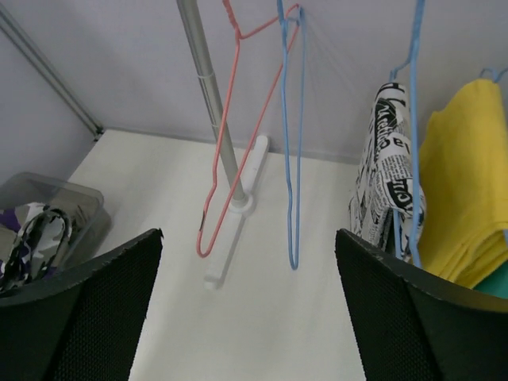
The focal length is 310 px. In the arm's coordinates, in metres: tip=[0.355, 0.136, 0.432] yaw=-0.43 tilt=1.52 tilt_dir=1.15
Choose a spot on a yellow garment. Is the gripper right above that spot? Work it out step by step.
Yellow garment: pixel (463, 246)
Going straight down, the gripper lands at: (302, 366)
Gap right in the picture ≈ 0.185 m
Gap up in the picture ≈ 0.072 m
Picture right, in the arm's axes = (cos(yaw), sin(yaw)) = (cos(-0.43), sin(-0.43)) = (0.909, -0.417)
Picture up, in the arm's axes = (-sin(yaw), cos(yaw)) = (0.417, 0.909)
Move = gap right × picture right + gap up × picture up = 0.185 × (0.909, -0.417) + 0.072 × (0.417, 0.909) = (0.198, -0.012) m
New position = tip + move = (0.355, 0.136) + (0.198, -0.012) = (0.553, 0.124) m
Length of the move = √(0.198² + (-0.012)²) = 0.198 m
Lined up (within 0.02 m)? 0.198 ≥ 0.02, so no
